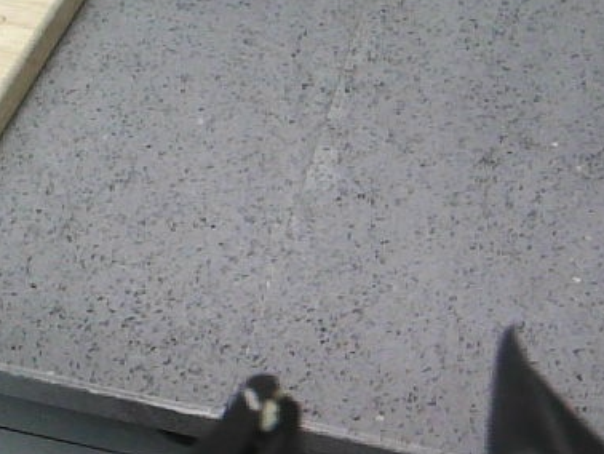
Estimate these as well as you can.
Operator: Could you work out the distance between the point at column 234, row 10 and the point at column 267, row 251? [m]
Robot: 0.16 meters
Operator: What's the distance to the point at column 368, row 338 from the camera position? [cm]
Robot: 33 centimeters
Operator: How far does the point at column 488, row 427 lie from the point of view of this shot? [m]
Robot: 0.09 meters
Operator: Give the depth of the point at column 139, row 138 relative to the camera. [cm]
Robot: 40 centimeters
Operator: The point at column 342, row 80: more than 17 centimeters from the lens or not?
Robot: Yes
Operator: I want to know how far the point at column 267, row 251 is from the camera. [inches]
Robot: 14 inches
